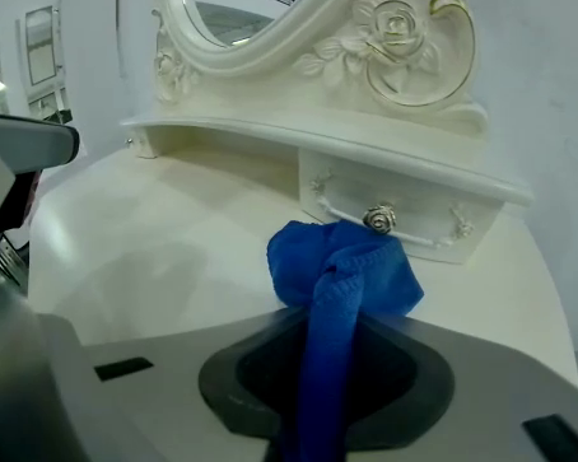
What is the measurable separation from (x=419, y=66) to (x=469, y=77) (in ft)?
0.191

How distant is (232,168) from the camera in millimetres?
289

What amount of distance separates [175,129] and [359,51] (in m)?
0.411

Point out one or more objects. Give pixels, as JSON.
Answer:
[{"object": "blue cloth", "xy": [345, 271]}, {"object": "small drawer knob", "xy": [380, 218]}]

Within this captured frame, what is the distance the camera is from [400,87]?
150mm

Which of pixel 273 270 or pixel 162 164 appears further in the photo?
pixel 162 164

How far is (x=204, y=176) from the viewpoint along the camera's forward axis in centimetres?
28.4

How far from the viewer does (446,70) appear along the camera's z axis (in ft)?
0.367

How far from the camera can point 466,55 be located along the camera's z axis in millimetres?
93

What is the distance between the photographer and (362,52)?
150mm

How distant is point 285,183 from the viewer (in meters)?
0.237

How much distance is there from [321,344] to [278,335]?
0.94 inches

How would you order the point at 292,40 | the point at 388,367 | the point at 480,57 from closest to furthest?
the point at 388,367
the point at 480,57
the point at 292,40

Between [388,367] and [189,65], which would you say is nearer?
[388,367]

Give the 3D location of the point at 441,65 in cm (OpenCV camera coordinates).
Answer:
(14.4, -16.4, 11.1)

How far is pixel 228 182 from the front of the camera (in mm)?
258

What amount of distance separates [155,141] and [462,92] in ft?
1.798

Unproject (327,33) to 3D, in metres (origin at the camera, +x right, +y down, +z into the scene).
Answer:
(0.034, -0.230, 0.156)
